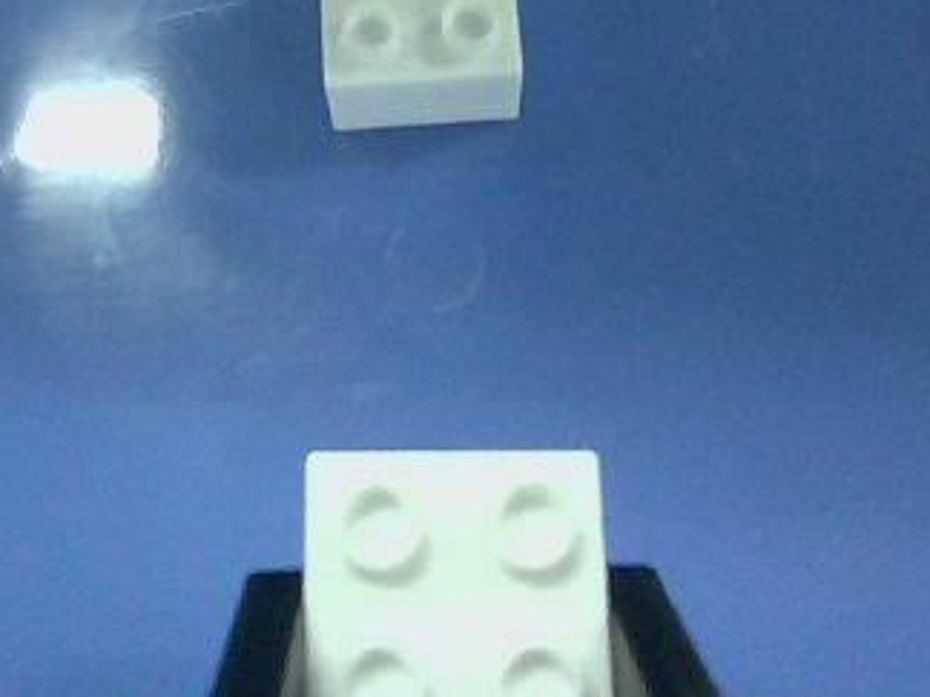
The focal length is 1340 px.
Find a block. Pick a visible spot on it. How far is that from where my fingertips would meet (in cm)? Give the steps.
Where the fingertips would meet: at (445, 652), depth ≈ 16.0 cm
Block: at (452, 560), depth ≈ 14.3 cm
Forward = object depth − fingertip depth = 14.3 − 16.0 = -1.7 cm
Right of the fingertips ≈ -0.1 cm
Down from the fingertips ≈ -1.6 cm
Total distance = √(forward² + right² + down²) = √((-1.7)² + (-0.1)² + (-1.6)²) = 2.3 cm
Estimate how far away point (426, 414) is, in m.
0.212
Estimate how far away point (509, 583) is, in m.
0.142
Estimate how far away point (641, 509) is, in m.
0.206
